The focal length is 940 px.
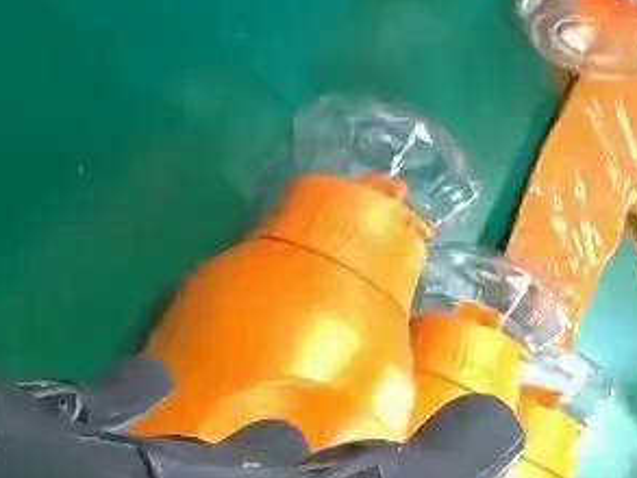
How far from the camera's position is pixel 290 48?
1.013ft

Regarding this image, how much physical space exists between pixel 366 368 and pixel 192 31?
0.356ft

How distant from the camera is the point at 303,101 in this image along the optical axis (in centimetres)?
32.1

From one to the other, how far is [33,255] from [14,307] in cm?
1.4

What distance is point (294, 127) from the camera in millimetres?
315

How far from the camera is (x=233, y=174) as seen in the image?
301 mm

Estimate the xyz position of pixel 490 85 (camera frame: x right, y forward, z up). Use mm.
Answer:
(77, 423, 69)

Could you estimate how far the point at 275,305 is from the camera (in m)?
0.255

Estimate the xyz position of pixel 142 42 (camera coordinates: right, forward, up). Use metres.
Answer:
(-0.049, 0.257, 0.055)

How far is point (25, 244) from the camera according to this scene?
0.795ft

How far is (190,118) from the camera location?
280 mm

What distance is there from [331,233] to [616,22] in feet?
0.609

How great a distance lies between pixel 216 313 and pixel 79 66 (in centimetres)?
7.5

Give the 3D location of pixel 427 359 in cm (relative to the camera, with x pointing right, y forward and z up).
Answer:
(4.0, 35.3, -4.4)

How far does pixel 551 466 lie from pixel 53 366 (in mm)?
239

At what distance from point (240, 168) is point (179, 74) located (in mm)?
43

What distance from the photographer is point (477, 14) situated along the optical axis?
0.399m

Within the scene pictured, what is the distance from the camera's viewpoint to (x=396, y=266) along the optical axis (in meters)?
0.278
